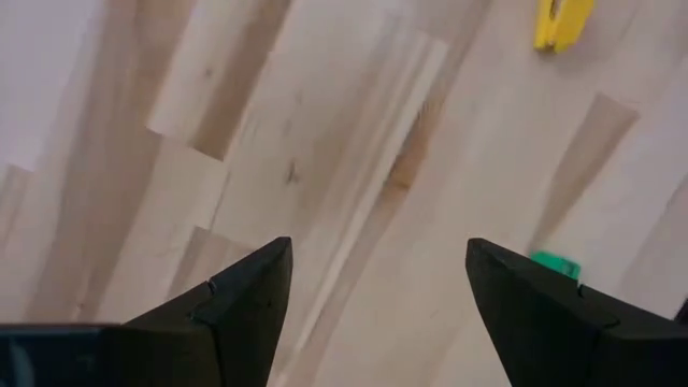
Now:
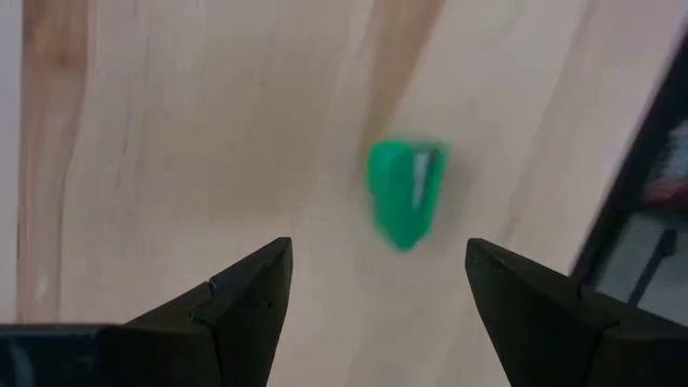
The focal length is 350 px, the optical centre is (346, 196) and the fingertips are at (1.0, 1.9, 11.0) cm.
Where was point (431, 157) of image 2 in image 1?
[571, 268]
